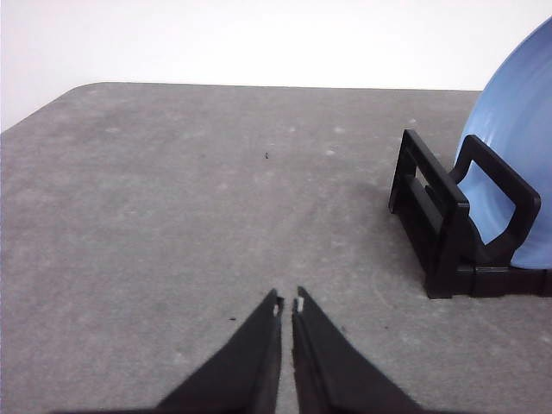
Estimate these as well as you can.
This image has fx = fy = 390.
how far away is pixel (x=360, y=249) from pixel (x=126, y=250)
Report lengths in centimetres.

19.0 centimetres

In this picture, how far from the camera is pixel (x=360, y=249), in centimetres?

32.2 centimetres

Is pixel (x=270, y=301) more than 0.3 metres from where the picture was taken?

no

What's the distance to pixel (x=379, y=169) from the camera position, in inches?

17.3 inches

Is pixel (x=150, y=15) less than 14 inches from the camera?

no

